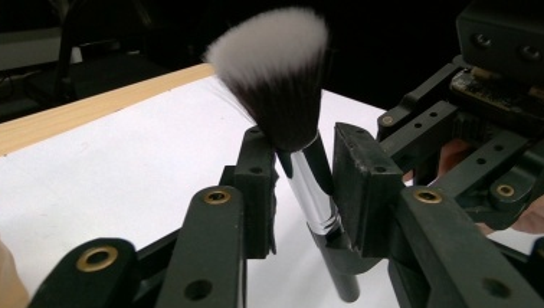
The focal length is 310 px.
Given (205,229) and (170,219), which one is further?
(170,219)

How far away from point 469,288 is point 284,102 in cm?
5.7

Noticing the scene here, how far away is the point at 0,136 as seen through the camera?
0.354 metres

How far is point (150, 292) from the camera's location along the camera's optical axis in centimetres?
6.2

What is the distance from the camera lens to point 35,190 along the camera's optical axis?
26.9 cm

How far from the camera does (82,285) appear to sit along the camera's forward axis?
53 millimetres

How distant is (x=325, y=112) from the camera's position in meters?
0.457

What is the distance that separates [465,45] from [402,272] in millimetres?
121

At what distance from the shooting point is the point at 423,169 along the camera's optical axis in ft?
0.541

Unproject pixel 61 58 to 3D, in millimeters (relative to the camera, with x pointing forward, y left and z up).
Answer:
(707, 470, 214)

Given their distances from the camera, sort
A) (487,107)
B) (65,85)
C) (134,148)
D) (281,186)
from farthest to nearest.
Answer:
(65,85) > (134,148) > (281,186) > (487,107)

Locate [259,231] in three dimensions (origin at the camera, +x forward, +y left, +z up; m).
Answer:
(0.083, 0.003, -0.020)

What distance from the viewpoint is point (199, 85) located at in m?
0.480

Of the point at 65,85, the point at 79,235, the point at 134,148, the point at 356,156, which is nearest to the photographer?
the point at 356,156

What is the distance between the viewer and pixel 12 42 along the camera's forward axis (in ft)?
4.429

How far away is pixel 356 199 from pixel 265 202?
0.024m

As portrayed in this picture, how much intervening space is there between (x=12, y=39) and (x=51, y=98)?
79.0cm

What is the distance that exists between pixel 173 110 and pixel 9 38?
1431mm

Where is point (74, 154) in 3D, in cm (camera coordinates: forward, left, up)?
(31.3, 19.4, -0.1)

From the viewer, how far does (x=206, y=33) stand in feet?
3.201

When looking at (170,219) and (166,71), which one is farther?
(166,71)

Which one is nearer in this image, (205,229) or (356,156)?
(205,229)

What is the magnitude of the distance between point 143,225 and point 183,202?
1.51 inches
